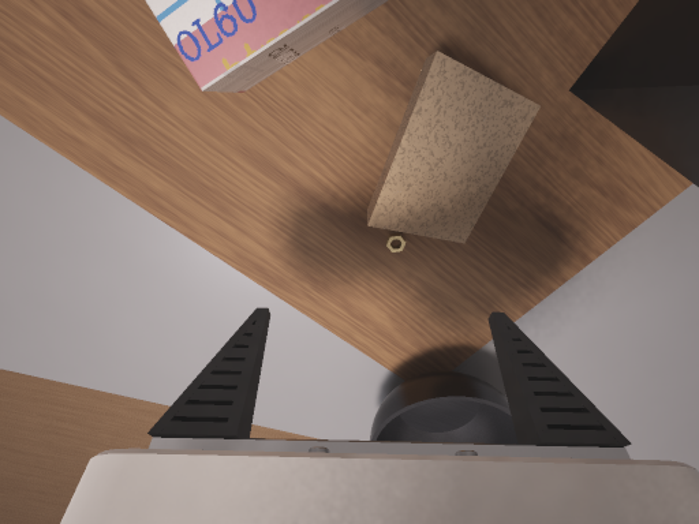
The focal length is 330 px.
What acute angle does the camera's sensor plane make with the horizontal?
around 26°
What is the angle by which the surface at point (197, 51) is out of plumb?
around 90°
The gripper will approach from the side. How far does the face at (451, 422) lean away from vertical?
around 89°
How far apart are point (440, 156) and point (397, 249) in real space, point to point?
around 2.2 in
